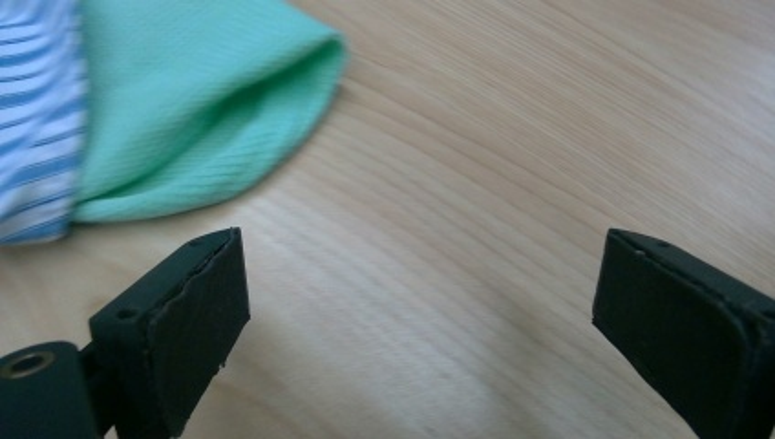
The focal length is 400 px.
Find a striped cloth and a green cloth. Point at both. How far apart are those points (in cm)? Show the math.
Striped cloth: pixel (41, 59), depth ≈ 12.9 cm
Green cloth: pixel (216, 72), depth ≈ 13.8 cm
Offset across the image ≈ 5.3 cm
Depth offset = 13.8 - 12.9 = 0.9 cm
Total distance = √(offset across the image² + depth offset²) = √(5.3² + 0.9²) = 5.4 cm
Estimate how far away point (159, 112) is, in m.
0.128
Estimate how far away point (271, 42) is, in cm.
14.1
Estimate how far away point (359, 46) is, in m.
0.168
